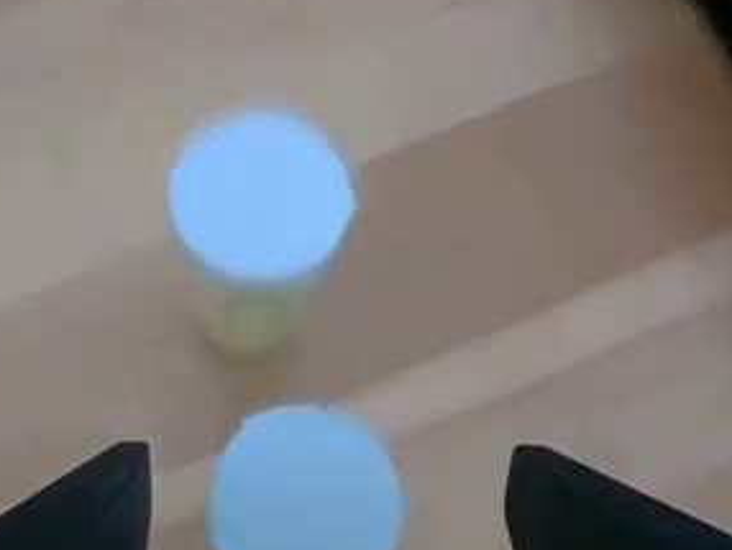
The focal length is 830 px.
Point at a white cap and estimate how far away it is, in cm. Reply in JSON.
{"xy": [305, 520], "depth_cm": 10.8}
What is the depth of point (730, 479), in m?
0.173
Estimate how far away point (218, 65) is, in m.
0.190
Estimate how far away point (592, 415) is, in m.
0.175
